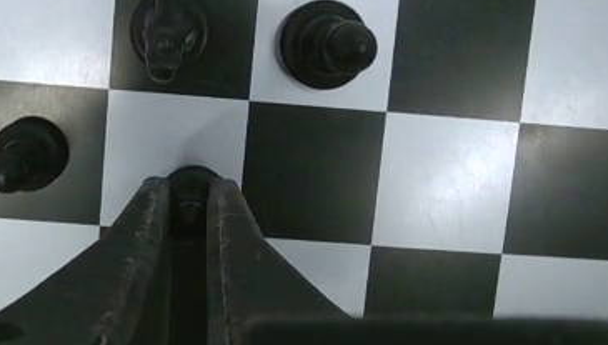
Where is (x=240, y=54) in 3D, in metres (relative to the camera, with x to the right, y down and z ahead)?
(-0.014, -0.027, 0.160)

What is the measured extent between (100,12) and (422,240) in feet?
0.298

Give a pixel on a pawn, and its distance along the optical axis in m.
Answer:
(25,155), 0.152 m

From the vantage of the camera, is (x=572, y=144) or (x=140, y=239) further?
(x=572, y=144)

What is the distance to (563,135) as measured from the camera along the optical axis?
17.5cm

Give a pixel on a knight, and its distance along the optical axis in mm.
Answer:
[172,35], 141 mm

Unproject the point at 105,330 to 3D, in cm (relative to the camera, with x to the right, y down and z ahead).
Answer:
(-2.0, 1.6, 7.4)

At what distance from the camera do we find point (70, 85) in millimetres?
155

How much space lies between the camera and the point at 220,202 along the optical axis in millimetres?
126

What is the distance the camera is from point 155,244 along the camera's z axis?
106 mm

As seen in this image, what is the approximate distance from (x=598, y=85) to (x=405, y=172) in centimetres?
4.9

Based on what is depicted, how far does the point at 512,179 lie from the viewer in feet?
0.577

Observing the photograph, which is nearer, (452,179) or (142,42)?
(142,42)

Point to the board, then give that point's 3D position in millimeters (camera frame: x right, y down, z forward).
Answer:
(597, 144), at (68, -7, 177)

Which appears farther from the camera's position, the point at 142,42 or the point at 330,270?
the point at 330,270

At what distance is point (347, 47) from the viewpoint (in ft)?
0.448

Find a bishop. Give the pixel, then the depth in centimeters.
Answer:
(325,44), 14.1 centimeters

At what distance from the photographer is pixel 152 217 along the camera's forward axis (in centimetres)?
11.7

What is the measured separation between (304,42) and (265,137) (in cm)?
2.4

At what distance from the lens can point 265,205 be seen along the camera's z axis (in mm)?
168

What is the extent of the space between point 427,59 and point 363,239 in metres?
0.044
